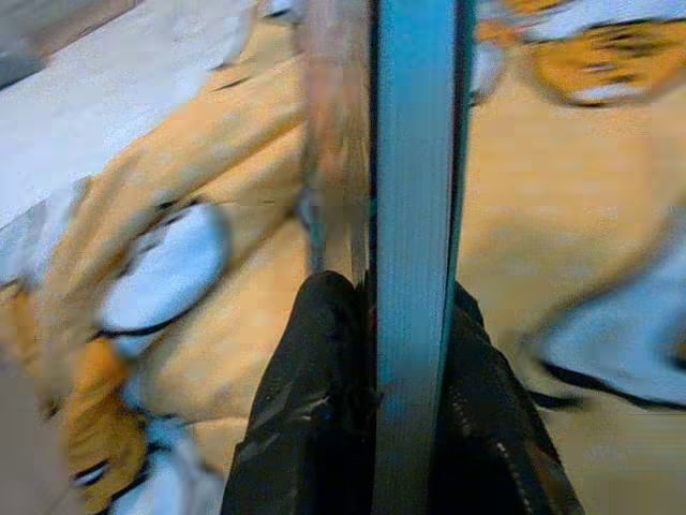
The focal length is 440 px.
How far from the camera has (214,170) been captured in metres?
0.315

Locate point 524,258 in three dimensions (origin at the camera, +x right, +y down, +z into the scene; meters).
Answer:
(0.101, 0.001, 0.236)

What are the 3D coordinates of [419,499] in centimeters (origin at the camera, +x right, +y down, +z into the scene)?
(1.2, 3.7, 6.6)

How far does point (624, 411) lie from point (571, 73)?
25.8cm

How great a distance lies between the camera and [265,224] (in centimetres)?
30.9

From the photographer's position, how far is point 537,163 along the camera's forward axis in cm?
27.8

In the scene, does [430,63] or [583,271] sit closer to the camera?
[430,63]

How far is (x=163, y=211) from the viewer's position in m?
0.315

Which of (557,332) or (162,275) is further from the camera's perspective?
(162,275)

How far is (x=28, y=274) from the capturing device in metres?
0.391

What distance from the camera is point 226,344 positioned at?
274 millimetres

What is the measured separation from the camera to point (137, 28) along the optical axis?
95.4 cm

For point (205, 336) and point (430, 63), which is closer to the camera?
point (430, 63)

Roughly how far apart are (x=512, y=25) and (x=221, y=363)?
0.394 m

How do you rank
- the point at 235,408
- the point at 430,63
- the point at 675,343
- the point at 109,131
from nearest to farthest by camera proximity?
the point at 430,63, the point at 675,343, the point at 235,408, the point at 109,131

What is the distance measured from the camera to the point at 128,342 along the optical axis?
0.282m

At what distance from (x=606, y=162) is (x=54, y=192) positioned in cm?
50.3

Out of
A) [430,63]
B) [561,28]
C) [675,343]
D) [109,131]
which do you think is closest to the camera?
[430,63]

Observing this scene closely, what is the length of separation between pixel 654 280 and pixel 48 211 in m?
0.500

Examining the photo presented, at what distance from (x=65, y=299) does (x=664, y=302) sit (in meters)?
0.380

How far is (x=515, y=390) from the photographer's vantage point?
0.062 metres

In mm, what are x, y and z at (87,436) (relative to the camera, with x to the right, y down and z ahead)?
(-174, 123, 295)

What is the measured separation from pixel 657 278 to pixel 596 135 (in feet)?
0.379
